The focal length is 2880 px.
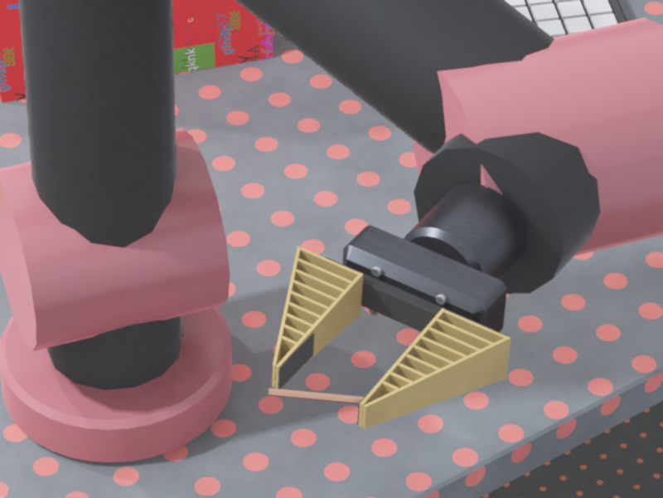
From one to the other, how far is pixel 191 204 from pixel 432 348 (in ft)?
1.231

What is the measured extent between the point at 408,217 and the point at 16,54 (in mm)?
289

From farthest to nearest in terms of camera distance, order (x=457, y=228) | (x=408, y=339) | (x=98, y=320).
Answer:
(x=408, y=339), (x=98, y=320), (x=457, y=228)

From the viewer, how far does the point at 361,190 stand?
1.875m

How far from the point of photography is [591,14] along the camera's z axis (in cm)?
199.1

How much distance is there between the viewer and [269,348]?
5.784 feet

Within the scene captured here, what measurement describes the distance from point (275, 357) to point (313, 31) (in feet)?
0.646

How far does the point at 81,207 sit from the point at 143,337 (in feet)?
0.362

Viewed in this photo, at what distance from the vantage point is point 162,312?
5.399 feet

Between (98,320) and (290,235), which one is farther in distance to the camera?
(290,235)

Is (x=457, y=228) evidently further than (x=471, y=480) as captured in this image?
No

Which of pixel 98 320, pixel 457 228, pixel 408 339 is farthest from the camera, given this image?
pixel 408 339

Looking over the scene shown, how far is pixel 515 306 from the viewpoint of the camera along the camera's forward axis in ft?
5.874

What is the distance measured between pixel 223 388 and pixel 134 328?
0.260 ft

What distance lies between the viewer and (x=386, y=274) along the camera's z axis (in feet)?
4.284

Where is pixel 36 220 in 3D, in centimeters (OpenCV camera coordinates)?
(-16.4, -1.6, 160.4)

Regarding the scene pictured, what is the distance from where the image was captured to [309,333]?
1277 mm

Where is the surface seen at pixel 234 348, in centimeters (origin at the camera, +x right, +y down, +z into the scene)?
(-5.9, 6.1, 176.3)

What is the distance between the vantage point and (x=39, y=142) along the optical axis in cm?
157.6

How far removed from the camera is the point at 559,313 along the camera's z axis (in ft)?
5.859

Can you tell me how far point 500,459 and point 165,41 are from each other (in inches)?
13.43

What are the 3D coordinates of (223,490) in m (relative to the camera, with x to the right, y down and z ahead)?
(-0.063, 0.140, 1.673)

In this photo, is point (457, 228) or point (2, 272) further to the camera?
point (2, 272)
